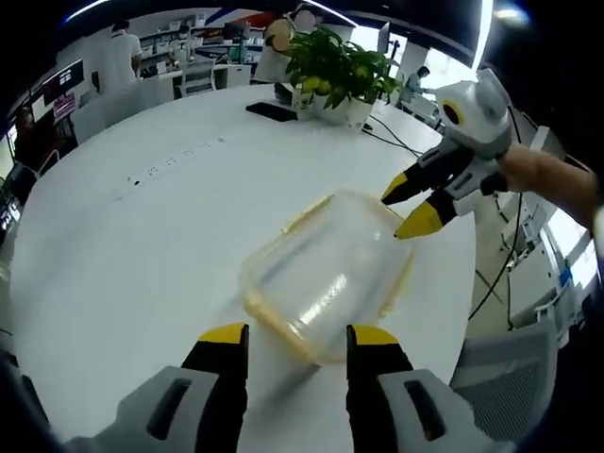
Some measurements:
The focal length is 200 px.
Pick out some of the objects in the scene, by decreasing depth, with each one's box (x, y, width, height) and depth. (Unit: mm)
- white cabinet: [215, 64, 36, 25], 2223 mm
- black phone: [245, 102, 53, 20], 523 mm

